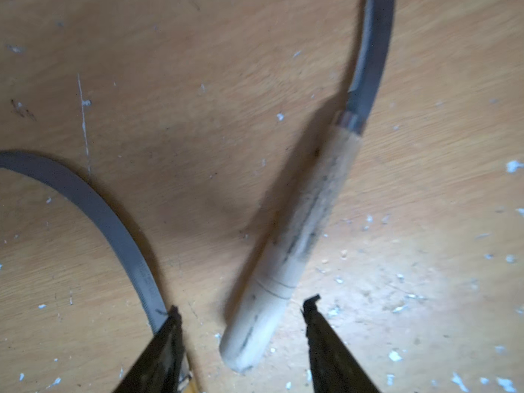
Q: lateral offset of the plain sickle at x=292, y=234 from the end effector's fingertips. Roughly is fine. Reply in plain English.
The horizontal offset in the image from the tool tip to the plain sickle at x=292, y=234 is 26 millimetres to the right.
What is the depth value of the plain sickle at x=292, y=234? Roughly is fine. Reply in plain English.
The depth at the plain sickle at x=292, y=234 is 128 millimetres.
Based on the wrist camera, what up or down move of the end effector aligns it with the plain sickle at x=292, y=234? Roughly is fine. Reply in plain English.
In the end effector frame, the vertical misalignment between the approach axis and the plain sickle at x=292, y=234 is 8 millimetres up.
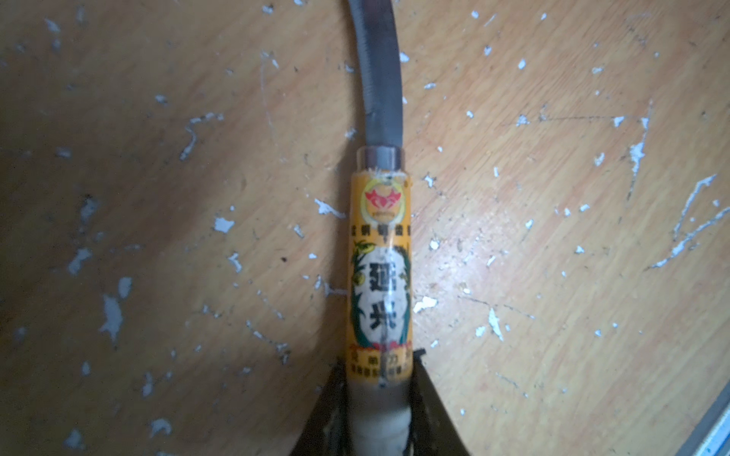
Q: lateral offset of the labelled sickle at x=380, y=277 from the end effector's fingertips. Roughly is fine. Reply in plain English.
The horizontal offset in the image from the tool tip to the labelled sickle at x=380, y=277 is 2 millimetres to the right.
What is the depth value of the labelled sickle at x=380, y=277? Roughly is fine. Reply in plain English.
The depth at the labelled sickle at x=380, y=277 is 79 millimetres.
Based on the wrist camera, what up or down move of the end effector aligns it with the labelled sickle at x=380, y=277? Roughly is fine. Reply in plain English.
In the end effector frame, the vertical misalignment between the approach axis and the labelled sickle at x=380, y=277 is 40 millimetres up.
